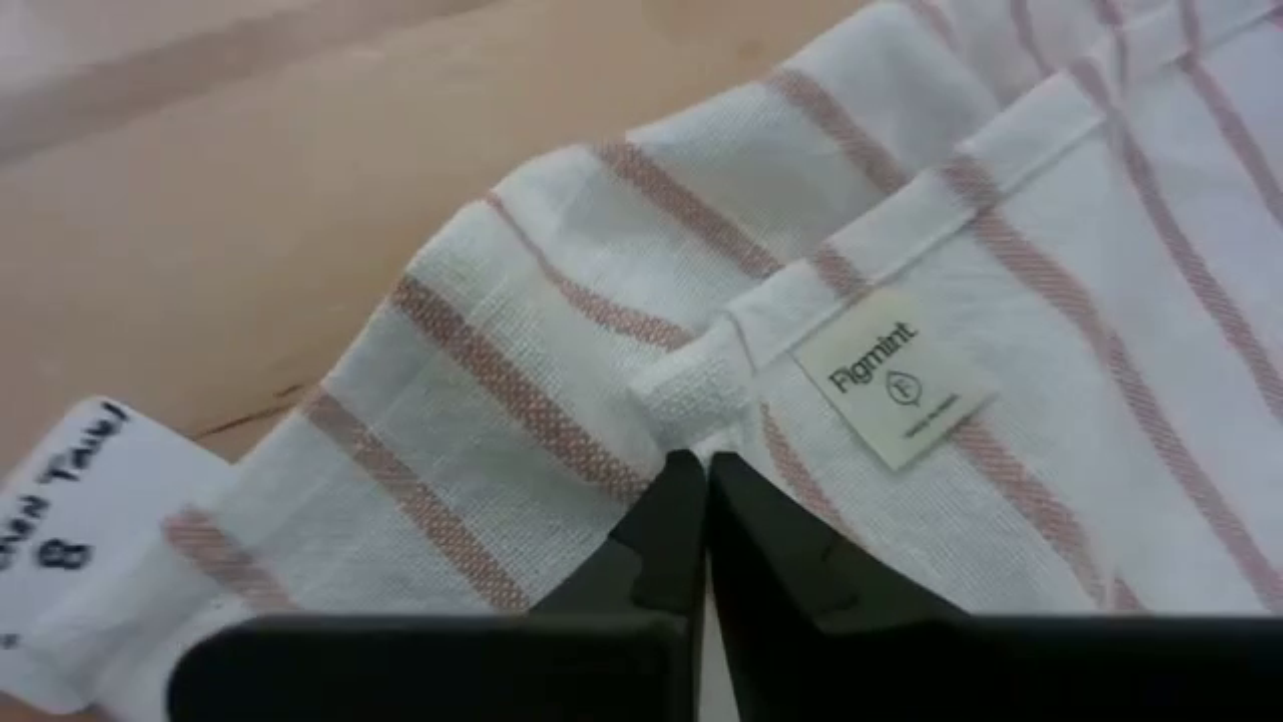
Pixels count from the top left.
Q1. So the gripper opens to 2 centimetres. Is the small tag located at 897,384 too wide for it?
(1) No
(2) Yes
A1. 2

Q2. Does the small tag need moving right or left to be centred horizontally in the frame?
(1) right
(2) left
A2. 2

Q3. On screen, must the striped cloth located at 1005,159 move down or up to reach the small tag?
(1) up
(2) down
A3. 2

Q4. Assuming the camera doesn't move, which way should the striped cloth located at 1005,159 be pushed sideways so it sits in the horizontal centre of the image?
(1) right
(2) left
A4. 2

